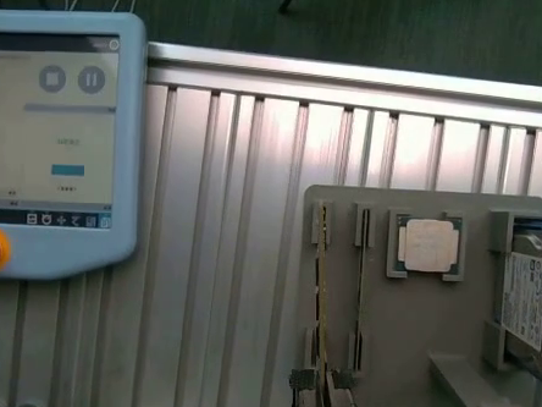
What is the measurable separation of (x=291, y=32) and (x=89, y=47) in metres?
0.903

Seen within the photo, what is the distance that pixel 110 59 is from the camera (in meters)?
0.420

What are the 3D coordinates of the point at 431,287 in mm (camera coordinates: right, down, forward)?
(138, 72, 403)

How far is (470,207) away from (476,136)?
6.3 cm

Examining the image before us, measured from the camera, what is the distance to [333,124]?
0.427m

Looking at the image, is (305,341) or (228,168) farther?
(228,168)

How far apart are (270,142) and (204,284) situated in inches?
5.53

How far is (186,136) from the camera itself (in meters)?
0.441

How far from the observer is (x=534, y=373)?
0.318 metres

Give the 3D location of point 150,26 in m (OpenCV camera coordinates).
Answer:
(-0.312, -0.461, 1.295)

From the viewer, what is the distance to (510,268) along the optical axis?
1.196 feet

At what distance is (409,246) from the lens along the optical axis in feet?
1.297

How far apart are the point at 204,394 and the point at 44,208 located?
215mm

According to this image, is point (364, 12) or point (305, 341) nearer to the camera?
point (305, 341)

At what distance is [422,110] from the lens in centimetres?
41.8

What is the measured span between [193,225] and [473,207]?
0.246 m

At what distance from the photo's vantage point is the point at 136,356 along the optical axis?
1.448 feet

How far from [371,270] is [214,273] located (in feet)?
0.460

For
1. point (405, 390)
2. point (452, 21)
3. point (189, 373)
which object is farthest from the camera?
point (452, 21)

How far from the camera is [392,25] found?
1219 millimetres

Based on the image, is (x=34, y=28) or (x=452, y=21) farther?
(x=452, y=21)

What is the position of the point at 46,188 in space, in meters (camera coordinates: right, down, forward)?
(-0.191, -0.012, 0.421)

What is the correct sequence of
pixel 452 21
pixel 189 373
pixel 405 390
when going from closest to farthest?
pixel 405 390 < pixel 189 373 < pixel 452 21
